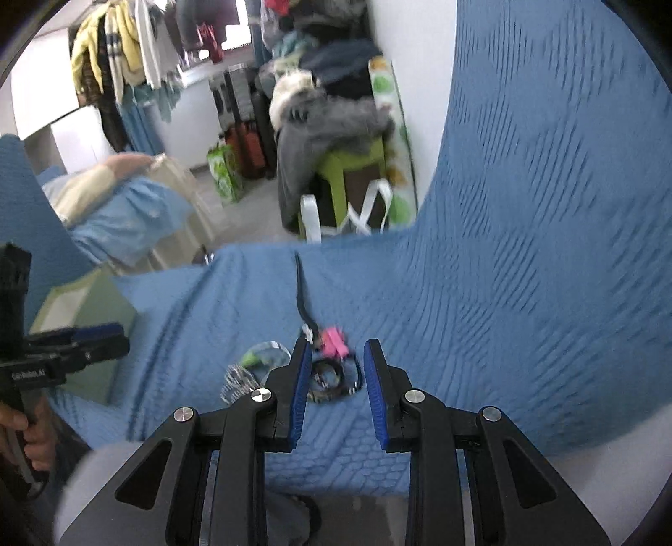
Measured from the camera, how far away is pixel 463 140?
0.218m

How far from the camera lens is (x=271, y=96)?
3.856 ft

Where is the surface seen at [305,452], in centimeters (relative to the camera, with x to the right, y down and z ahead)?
(-2.6, 16.2, 20.3)

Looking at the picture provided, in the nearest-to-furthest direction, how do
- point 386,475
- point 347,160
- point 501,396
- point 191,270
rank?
1. point 501,396
2. point 386,475
3. point 191,270
4. point 347,160

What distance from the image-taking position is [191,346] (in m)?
0.294

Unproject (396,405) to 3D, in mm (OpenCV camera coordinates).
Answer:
(21, 41, 75)

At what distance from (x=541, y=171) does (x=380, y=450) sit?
0.260 m

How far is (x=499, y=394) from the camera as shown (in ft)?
0.517

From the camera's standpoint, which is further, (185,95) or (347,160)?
(185,95)

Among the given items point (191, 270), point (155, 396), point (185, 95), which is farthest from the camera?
point (185, 95)

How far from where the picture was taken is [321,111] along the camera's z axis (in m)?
0.618

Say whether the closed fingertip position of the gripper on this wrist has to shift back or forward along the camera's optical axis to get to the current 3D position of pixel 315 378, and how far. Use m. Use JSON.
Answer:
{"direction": "forward", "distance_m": 0.129}

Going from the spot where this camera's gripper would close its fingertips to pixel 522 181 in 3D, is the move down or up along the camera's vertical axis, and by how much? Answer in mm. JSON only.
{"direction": "up", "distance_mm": 109}

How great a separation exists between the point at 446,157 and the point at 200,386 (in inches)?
15.66

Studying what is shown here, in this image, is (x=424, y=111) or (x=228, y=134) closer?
(x=424, y=111)

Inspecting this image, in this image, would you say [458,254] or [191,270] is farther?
[191,270]

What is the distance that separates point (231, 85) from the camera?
3.771 feet

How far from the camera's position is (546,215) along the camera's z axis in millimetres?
119

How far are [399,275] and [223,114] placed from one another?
1.610 meters

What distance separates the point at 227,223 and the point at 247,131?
2.109 ft

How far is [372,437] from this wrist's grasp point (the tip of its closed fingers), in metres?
0.142

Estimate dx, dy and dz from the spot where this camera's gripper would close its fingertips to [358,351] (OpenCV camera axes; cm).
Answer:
(2.7, 4.2, 14.8)

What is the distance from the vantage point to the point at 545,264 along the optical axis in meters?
0.123

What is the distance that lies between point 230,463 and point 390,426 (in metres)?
0.047

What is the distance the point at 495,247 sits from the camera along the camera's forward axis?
0.608 feet

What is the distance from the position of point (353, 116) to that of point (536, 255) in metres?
0.596

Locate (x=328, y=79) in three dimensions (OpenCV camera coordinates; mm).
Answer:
(-20, -808, 805)
